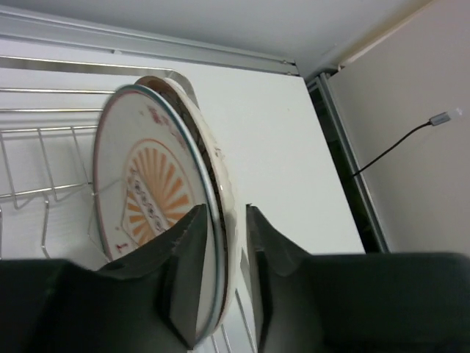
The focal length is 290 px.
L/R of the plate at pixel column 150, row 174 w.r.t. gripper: left
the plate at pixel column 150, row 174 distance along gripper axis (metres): 0.06
